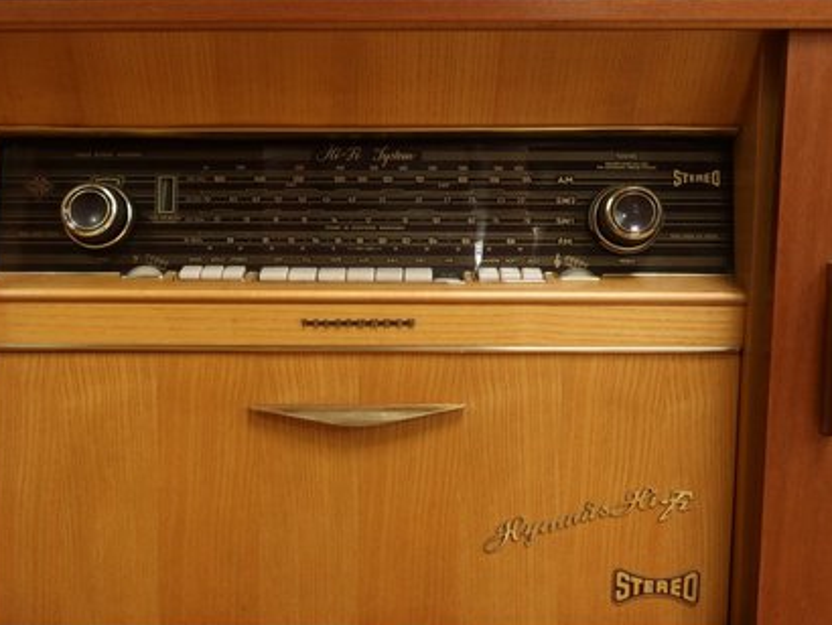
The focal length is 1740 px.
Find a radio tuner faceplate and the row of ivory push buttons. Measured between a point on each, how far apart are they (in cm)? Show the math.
Radio tuner faceplate: pixel (364, 203), depth: about 122.9 cm
Row of ivory push buttons: pixel (345, 274), depth: about 121.4 cm
Difference in the image plane: about 5.2 cm
Depth difference = 122.9 - 121.4 = 1.5 cm
Total distance = sqrt(difference in the image plane^2 + depth difference^2) = sqrt(5.2^2 + 1.5^2) = 5.4 cm
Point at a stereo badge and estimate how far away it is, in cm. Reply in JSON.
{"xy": [656, 587], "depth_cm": 120.9}
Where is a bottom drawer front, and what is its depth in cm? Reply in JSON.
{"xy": [354, 500], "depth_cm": 120.3}
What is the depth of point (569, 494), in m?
1.203
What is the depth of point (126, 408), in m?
1.197
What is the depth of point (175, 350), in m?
1.191
